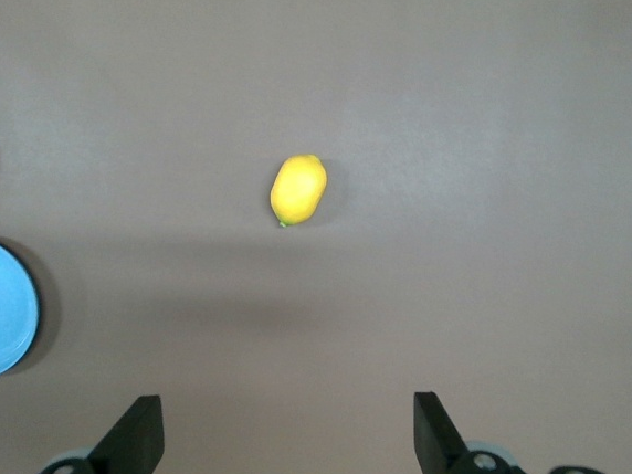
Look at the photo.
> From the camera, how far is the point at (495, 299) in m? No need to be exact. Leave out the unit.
0.55
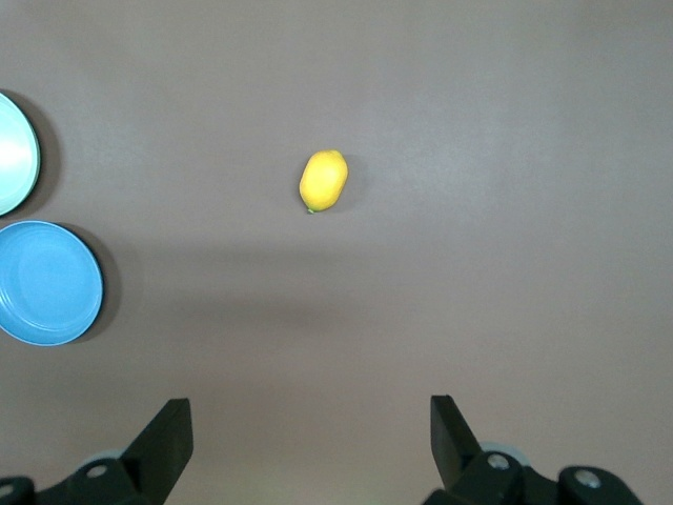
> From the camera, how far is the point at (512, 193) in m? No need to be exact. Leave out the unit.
0.59
